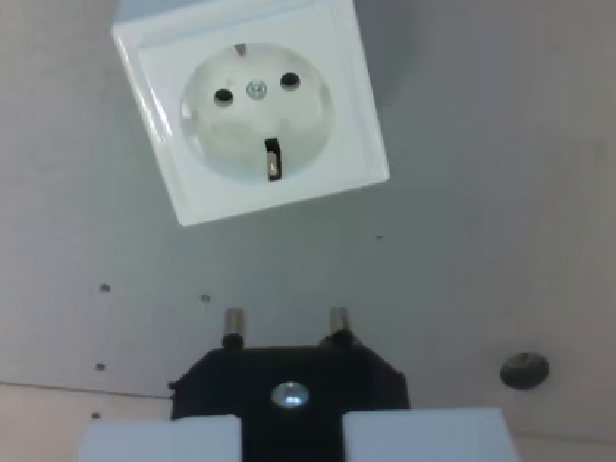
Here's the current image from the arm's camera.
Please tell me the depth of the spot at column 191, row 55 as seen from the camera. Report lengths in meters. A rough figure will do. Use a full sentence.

The spot at column 191, row 55 has a depth from the camera of 0.22 meters.

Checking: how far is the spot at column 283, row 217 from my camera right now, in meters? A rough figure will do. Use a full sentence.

In camera coordinates, the spot at column 283, row 217 has a depth of 0.31 meters.

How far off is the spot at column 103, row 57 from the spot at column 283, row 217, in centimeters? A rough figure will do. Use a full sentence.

The actual distance between the spot at column 283, row 217 and the spot at column 103, row 57 is close to 8 centimeters.

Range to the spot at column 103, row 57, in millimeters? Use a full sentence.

From the lens, the spot at column 103, row 57 is about 274 millimeters away.

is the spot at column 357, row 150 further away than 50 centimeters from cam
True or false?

false

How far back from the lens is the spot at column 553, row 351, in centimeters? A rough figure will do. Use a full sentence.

The spot at column 553, row 351 sits 34 centimeters from the camera.

